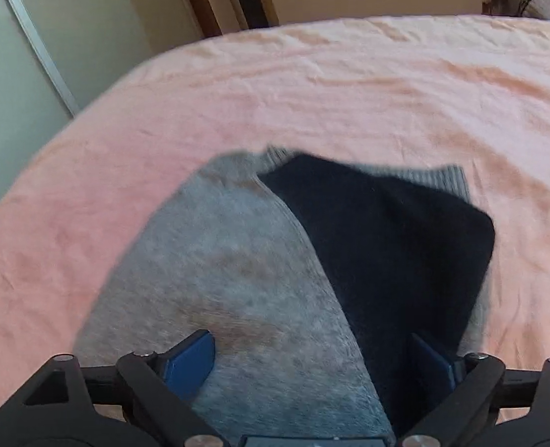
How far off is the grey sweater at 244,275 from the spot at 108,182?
27.4 cm
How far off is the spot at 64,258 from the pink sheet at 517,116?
41.3 cm
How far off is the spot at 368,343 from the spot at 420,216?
7.2 cm
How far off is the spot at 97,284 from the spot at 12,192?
39.1 cm
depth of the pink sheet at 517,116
24.3 cm
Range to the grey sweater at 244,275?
16.9 cm
